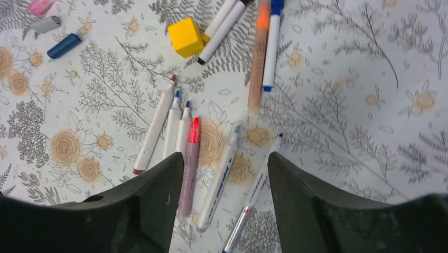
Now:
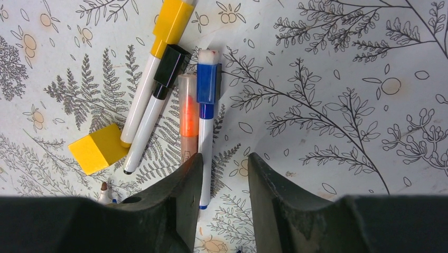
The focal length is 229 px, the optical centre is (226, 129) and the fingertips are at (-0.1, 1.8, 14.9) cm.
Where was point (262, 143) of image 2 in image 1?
[308, 39]
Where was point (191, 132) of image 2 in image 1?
[265, 25]
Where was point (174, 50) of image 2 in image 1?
out of view
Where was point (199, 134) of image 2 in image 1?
[269, 29]
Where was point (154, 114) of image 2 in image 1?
[235, 14]
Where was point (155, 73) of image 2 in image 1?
out of view
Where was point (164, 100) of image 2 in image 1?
[244, 6]
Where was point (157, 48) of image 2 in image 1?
out of view
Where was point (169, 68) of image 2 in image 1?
out of view
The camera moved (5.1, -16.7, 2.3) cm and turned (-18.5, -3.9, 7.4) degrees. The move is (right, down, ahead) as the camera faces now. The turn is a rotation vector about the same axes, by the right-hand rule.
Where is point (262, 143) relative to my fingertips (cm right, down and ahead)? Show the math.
Same point in image 1: (308, 39)
Lens distortion: small
Without the rotation = (308, 39) rotated by (18.5, 3.9, -7.4) degrees = (326, -82)
Disparity in y = -82 - 143 = -225 px
Pixels from centre = -82 - 129 = -211 px
Depth = (focal length * move down - pixels from centre * move ahead) / disparity = (229 * (-16.7) - (-211) * 2.3) / (-225) = (-3824.3 - (-485.3)) / (-225) = -3339 / (-225) = 14.8 cm
Right of the camera = (x - centre x) * depth / focal length = (262 - 226) * 14.8 / 229 = 2.3 cm
Down from the camera = (y - centre y) * depth / focal length = (143 - 129) * 14.8 / 229 = 0.9 cm
Offset = (right, down, depth) - fingertips = (2.3, 0.9, 14.8) - (-0.1, 1.8, 14.9) = (2.4, -0.9, -0.1) cm
Would closing now pinch that exact spot? maybe
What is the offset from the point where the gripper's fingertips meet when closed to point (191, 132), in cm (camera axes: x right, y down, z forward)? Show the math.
Same point in image 1: (265, 25)
Lens distortion: small
Without the rotation = (265, 25) rotated by (18.5, 3.9, -7.4) degrees = (270, -93)
Disparity in y = -93 - 132 = -225 px
Pixels from centre = -93 - 129 = -222 px
Depth = (focal length * move down - pixels from centre * move ahead) / disparity = (229 * (-16.7) - (-222) * 2.3) / (-225) = (-3824.3 - (-510.6)) / (-225) = -3313.7 / (-225) = 14.7 cm
Right of the camera = (x - centre x) * depth / focal length = (191 - 226) * 14.7 / 229 = -2.2 cm
Down from the camera = (y - centre y) * depth / focal length = (132 - 129) * 14.7 / 229 = 0.2 cm
Offset = (right, down, depth) - fingertips = (-2.2, 0.2, 14.7) - (-0.1, 1.8, 14.9) = (-2.1, -1.6, -0.2) cm
Would closing now pinch that exact spot? maybe
